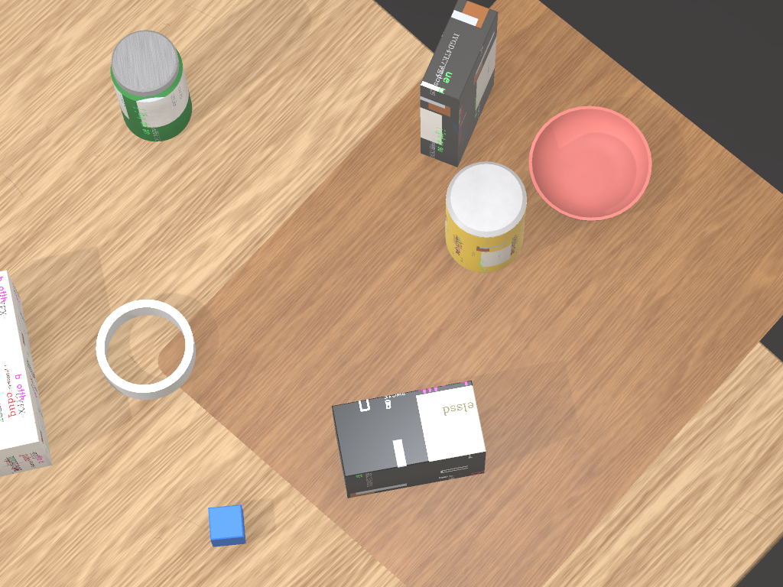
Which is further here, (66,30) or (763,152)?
(763,152)

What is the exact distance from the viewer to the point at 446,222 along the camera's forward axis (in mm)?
2391

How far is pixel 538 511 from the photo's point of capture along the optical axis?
2.362 meters

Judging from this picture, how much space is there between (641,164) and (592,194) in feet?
0.181

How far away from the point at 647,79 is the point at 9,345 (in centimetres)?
114.8

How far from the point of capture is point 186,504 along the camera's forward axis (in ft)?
7.773

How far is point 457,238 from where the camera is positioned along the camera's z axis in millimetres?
2369

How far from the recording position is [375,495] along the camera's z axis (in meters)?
2.369

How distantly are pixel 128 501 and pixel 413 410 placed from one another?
0.932 ft

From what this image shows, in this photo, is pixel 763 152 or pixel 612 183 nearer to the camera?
pixel 612 183

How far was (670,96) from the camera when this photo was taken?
320.0 cm

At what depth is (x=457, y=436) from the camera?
230.2 cm

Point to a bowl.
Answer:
(590, 163)

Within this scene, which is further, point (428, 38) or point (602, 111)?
point (428, 38)

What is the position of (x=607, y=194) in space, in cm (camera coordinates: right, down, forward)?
(20.7, -9.5, 245.4)

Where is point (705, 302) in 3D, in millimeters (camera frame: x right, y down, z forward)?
(297, 8, 2423)

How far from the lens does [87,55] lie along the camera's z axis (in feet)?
8.243

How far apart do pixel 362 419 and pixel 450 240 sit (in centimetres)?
20.4
